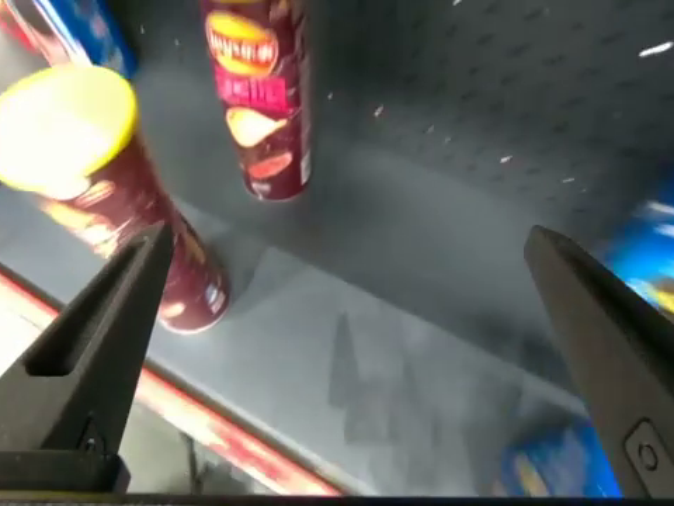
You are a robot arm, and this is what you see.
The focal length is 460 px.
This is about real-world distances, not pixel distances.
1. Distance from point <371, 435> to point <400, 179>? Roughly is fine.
Roughly 9 inches.
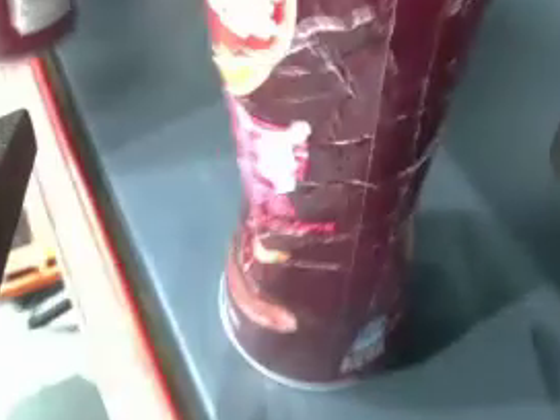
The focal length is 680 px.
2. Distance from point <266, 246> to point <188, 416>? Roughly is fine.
Roughly 3 inches.
